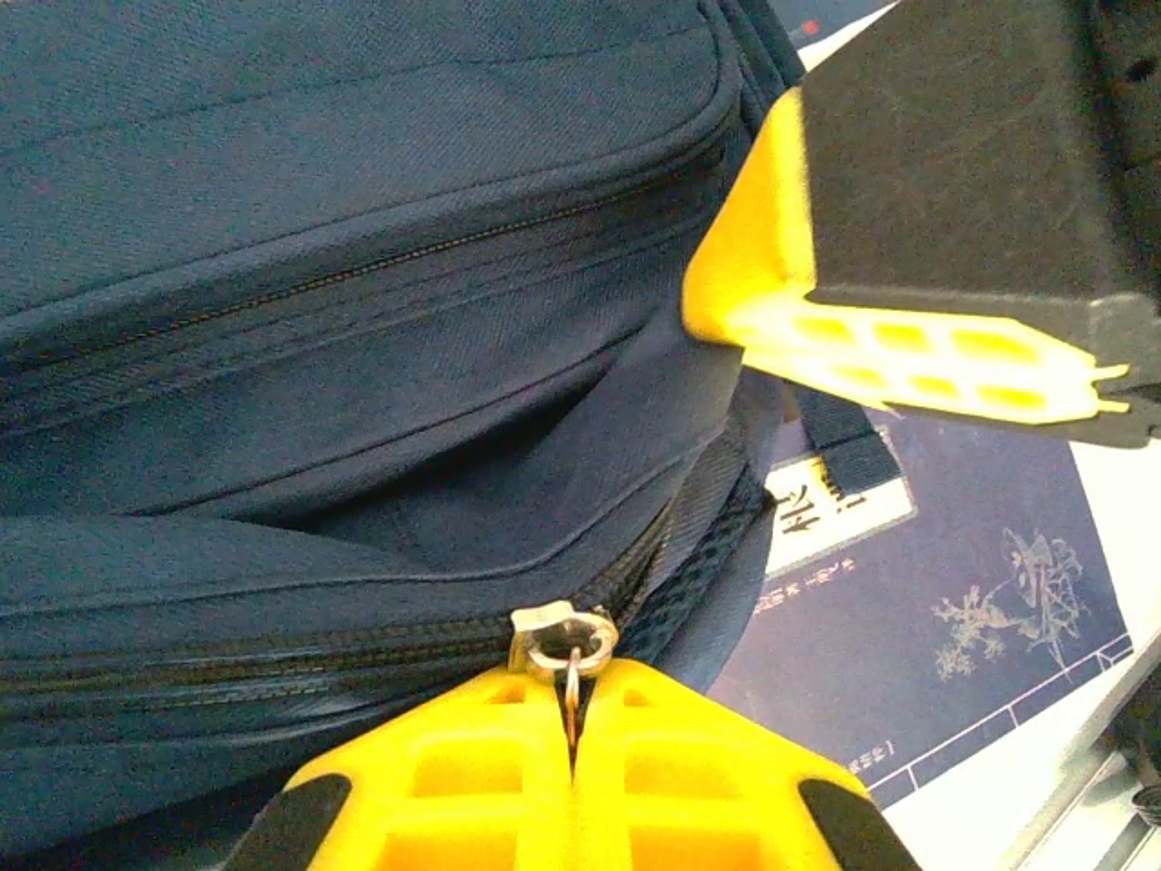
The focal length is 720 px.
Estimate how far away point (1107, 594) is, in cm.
28.3
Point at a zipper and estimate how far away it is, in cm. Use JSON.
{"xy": [296, 666], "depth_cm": 8.3}
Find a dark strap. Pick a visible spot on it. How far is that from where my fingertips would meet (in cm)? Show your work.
Where the fingertips would meet: at (574, 702), depth ≈ 9.4 cm
Dark strap: at (857, 454), depth ≈ 24.8 cm
Ahead = object depth − fingertip depth = 24.8 − 9.4 = 15.4 cm
Right of the fingertips ≈ 10.0 cm
Down from the fingertips ≈ -3.0 cm
Total distance = √(ahead² + right² + down²) = √(15.4² + 10.0² + (-3.0)²) = 18.6 cm
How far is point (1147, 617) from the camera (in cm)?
28.8
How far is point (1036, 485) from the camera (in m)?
0.283
